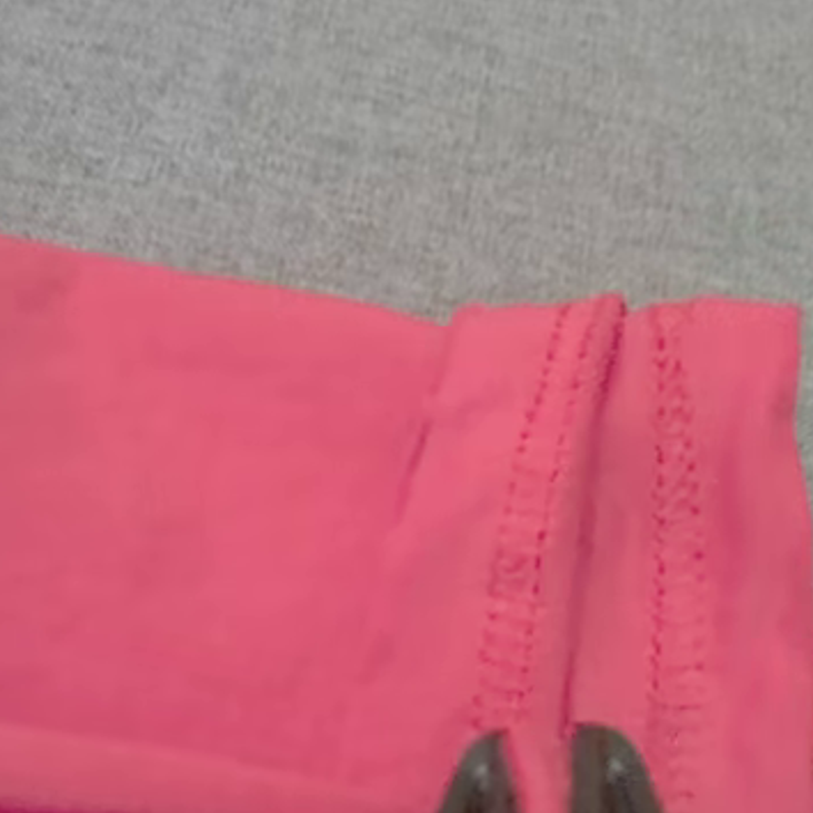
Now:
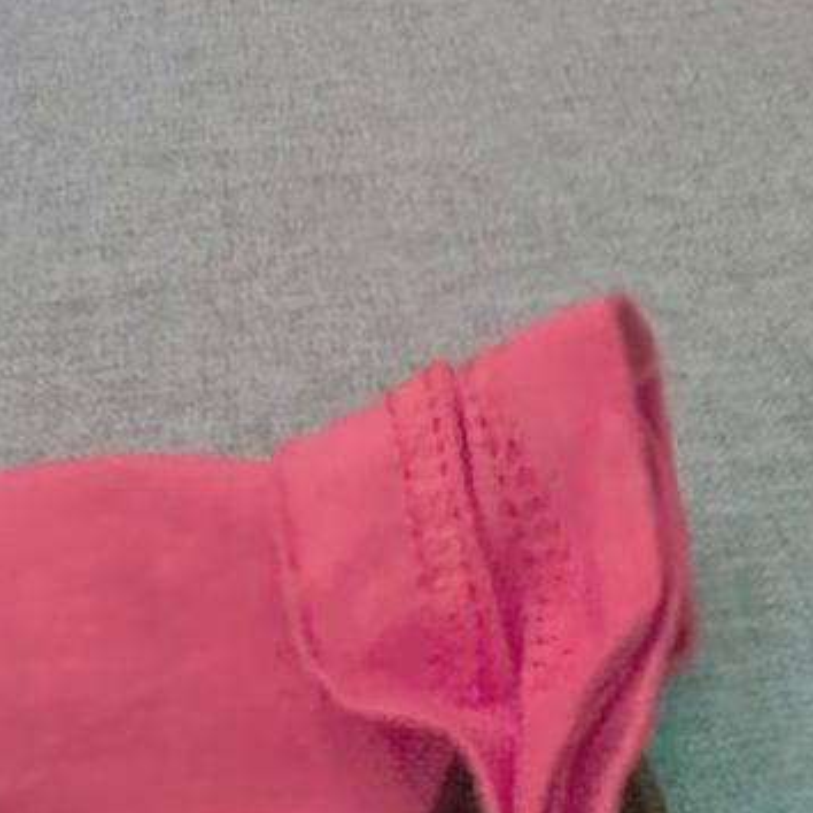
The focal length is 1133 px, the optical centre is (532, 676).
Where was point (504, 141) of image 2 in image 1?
[723, 127]
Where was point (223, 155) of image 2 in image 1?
[494, 52]
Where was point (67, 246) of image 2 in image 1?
[347, 89]
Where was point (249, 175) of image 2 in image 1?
[509, 79]
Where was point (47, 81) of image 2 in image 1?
out of view
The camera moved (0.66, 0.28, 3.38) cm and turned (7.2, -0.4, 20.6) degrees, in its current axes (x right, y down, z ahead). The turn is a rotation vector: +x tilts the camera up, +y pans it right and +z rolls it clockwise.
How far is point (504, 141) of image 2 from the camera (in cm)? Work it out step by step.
Match in image 1: (723, 127)
Lens distortion: small
Corrected for the turn = (723, 127) rotated by (-7.2, 0.4, -20.6) degrees = (550, 260)
Shift in y = 260 - 141 = 119 px
Pixels from centre = 260 - 676 = -416 px
Depth = (focal length · move down - pixels from centre · move ahead) / shift = (1133 · 0.28 - (-416) · 3.38) / 119 = (317.24 - (-1406.08)) / 119 = 1723.32 / 119 = 14.5 cm
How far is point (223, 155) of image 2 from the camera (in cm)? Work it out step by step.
Match in image 1: (494, 52)
Lens distortion: small
Corrected for the turn = (494, 52) rotated by (-7.2, 0.4, -20.6) degrees = (323, 272)
Shift in y = 272 - 155 = 117 px
Pixels from centre = 272 - 676 = -404 px
Depth = (focal length · move down - pixels from centre · move ahead) / shift = (1133 · 0.28 - (-404) · 3.38) / 117 = (317.24 - (-1365.52)) / 117 = 1682.76 / 117 = 14.4 cm
